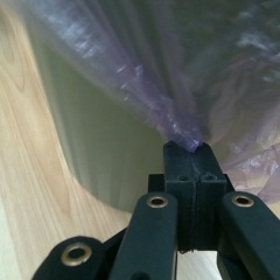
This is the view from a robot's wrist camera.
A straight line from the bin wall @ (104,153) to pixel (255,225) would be 10.3 cm long.
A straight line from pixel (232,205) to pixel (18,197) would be 17.6 cm long.
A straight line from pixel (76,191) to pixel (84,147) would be 6.6 cm long.
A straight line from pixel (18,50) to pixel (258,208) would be 31.8 cm long.
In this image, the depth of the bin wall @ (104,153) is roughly 14.9 cm.
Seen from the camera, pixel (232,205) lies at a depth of 6.7 cm.
